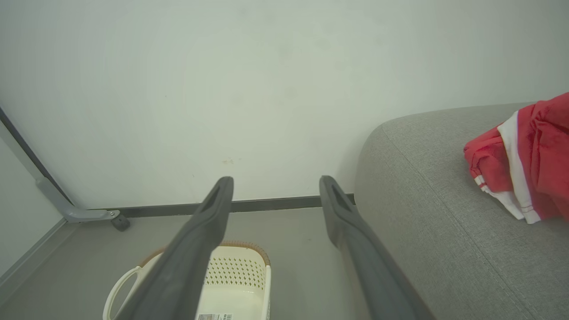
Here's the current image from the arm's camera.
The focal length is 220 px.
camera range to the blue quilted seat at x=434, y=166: Blue quilted seat not visible
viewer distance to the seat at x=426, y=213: 284 mm
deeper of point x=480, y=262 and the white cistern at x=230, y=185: No white cistern in view
